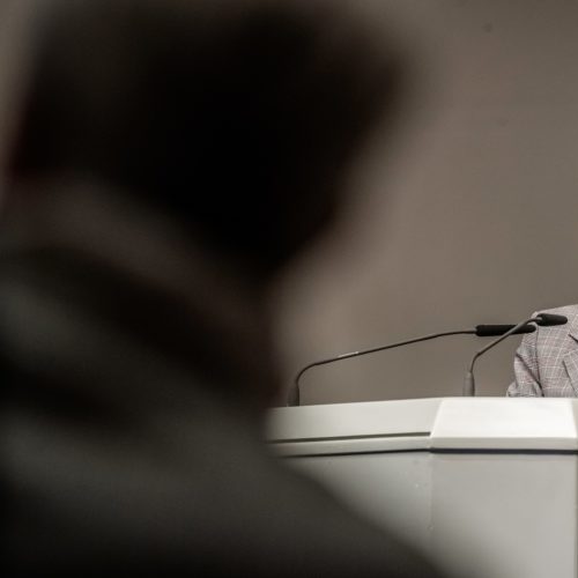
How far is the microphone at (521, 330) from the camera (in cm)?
602.1
